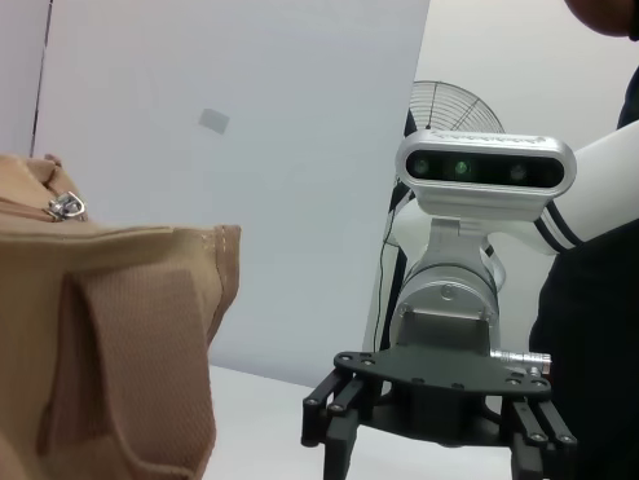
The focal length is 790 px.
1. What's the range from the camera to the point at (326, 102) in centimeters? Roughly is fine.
93 cm.
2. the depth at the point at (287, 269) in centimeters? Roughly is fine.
95 cm.
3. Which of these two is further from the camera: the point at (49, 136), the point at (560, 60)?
The point at (560, 60).
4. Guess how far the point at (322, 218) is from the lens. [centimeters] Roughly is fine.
94 cm.
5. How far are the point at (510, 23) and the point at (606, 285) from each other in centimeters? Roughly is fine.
133 cm.
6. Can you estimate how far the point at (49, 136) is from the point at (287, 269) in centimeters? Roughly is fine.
33 cm.
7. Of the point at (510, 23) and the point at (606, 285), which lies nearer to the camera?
The point at (606, 285).
